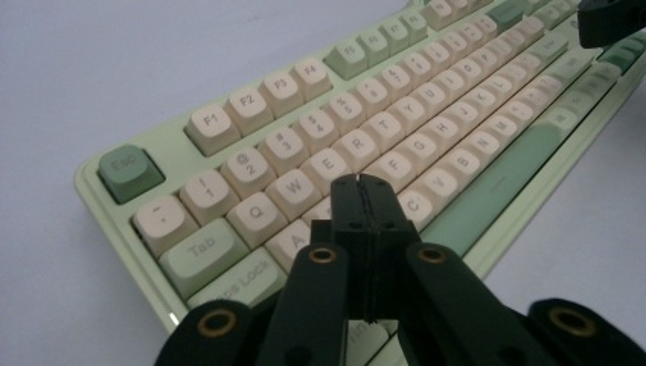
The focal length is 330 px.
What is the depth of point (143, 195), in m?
0.130
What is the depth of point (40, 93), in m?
0.191
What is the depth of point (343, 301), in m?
0.057
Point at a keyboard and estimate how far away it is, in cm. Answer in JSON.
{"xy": [456, 102], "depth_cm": 18.0}
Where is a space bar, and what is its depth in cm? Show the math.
Pixel: (465, 218)
Opposite edges: (480, 175), (508, 203)
Apparent size = √((508 - 480)² + (203 - 175)²) = 40 px
Actual size ≈ 1.7 cm
Distance = focal length · actual size / apparent size = 330 · 1.7 / 40 = 14.0 cm
